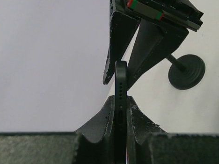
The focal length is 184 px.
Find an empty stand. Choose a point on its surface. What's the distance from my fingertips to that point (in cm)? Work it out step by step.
Where the fingertips would meet: at (121, 100), depth: about 14.9 cm
Empty stand: at (186, 71), depth: about 52.0 cm
Forward = object depth - fingertip depth = 52.0 - 14.9 = 37.1 cm
Right of the fingertips: about 18.1 cm
Down from the fingertips: about -3.8 cm
Total distance = sqrt(forward^2 + right^2 + down^2) = sqrt(37.1^2 + 18.1^2 + (-3.8)^2) = 41.5 cm
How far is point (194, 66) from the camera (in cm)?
51.2
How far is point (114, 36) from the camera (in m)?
0.16
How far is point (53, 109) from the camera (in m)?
0.65
